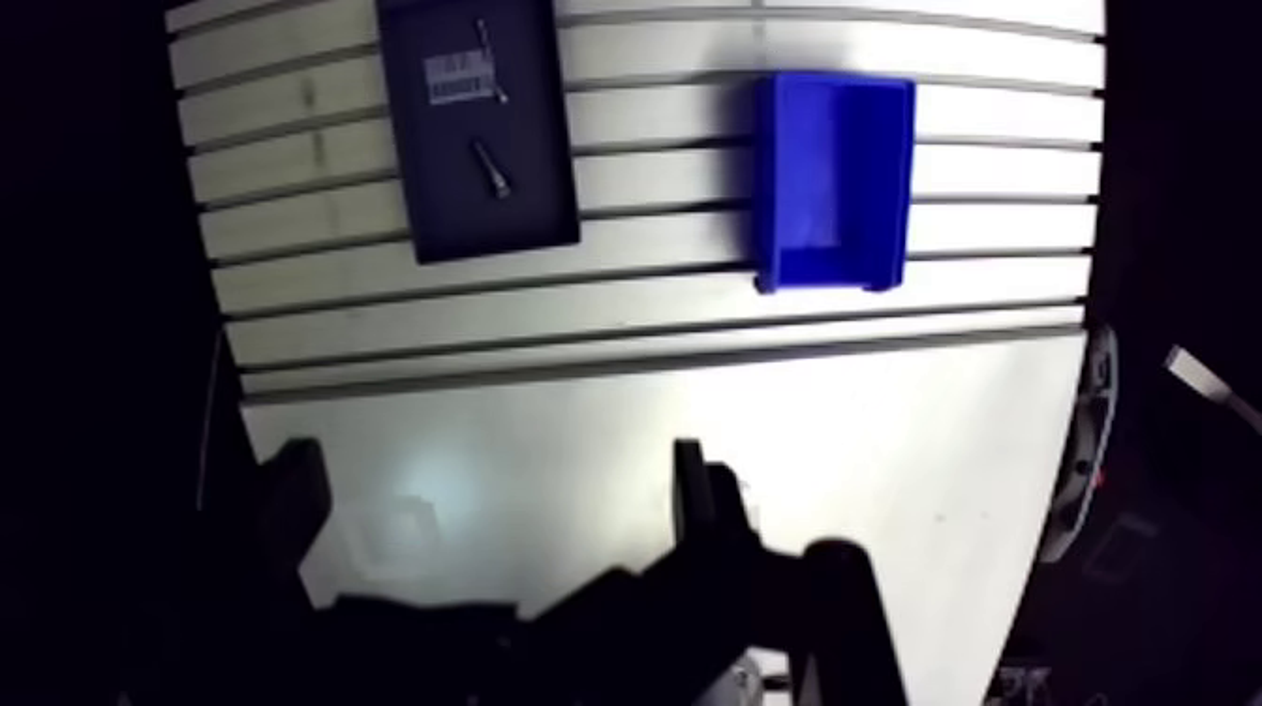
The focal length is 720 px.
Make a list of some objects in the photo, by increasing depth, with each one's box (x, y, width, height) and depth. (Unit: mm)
dark gray tray: [377, 0, 203, 263], 484 mm
blue plastic bin: [753, 71, 162, 222], 525 mm

